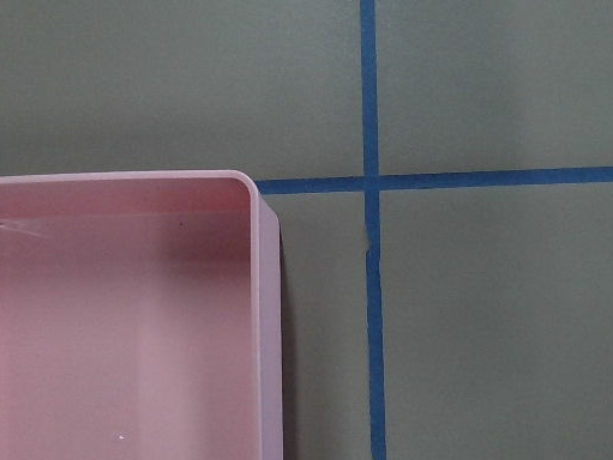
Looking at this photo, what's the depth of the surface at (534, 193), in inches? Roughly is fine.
About 14 in.

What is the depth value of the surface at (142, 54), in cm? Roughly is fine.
It's roughly 41 cm from the lens.

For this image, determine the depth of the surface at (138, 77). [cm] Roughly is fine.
Approximately 41 cm.

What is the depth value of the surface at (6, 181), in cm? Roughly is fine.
Roughly 30 cm.

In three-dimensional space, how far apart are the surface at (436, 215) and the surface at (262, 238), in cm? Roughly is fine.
Somewhere around 14 cm.

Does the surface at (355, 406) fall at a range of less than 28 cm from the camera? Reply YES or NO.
NO

